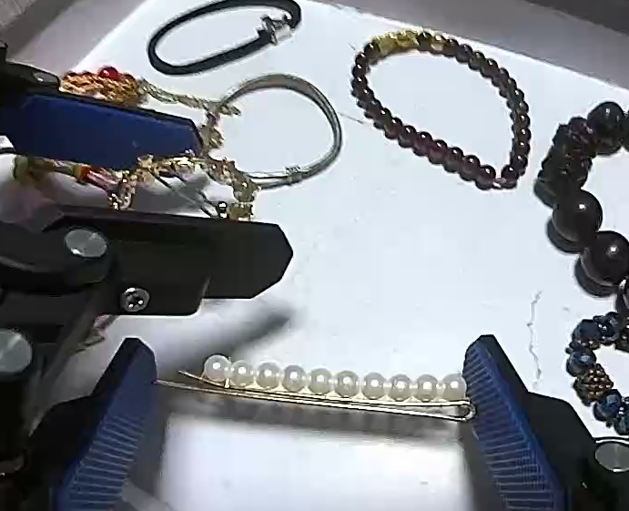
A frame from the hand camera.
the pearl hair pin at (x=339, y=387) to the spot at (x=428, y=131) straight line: 9.1 centimetres
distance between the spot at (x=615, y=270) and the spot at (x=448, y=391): 5.8 centimetres
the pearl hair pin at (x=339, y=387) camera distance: 12.0 centimetres
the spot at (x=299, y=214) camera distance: 16.3 centimetres
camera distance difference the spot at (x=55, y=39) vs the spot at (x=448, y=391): 7.9 centimetres
